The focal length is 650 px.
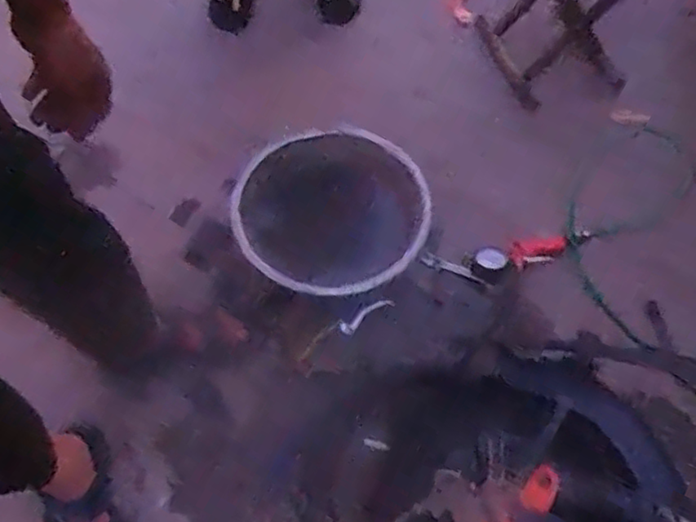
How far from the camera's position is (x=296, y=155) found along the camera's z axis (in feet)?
4.634

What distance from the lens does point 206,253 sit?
1.327m

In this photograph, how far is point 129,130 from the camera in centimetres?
140.7

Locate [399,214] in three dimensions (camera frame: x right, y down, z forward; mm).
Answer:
(101, -91, 1286)

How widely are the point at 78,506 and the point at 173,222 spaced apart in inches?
22.07

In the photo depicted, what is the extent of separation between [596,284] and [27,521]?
3.716ft

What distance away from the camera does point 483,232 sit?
141.1 centimetres

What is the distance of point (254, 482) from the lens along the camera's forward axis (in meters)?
1.133

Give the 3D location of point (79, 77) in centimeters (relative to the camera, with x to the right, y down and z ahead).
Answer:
(-26.4, -18.1, 63.5)

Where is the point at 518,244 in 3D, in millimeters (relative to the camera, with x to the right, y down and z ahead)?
(355, -35, 1372)

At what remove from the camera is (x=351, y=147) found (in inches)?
54.15

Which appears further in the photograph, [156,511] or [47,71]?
[156,511]

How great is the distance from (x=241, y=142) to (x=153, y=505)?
2.596ft

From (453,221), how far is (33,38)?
3.295 ft

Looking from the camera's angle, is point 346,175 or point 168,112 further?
point 168,112

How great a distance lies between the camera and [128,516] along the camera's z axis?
1097 mm

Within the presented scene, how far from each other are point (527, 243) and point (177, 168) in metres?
0.764

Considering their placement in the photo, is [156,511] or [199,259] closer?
[156,511]

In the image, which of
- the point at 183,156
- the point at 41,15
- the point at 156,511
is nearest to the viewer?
the point at 41,15

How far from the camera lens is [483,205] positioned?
1.443 m

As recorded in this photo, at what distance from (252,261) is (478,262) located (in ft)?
1.492

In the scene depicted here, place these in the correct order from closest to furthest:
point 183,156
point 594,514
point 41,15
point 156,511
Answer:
1. point 41,15
2. point 594,514
3. point 156,511
4. point 183,156

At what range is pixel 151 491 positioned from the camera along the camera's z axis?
1.118 meters
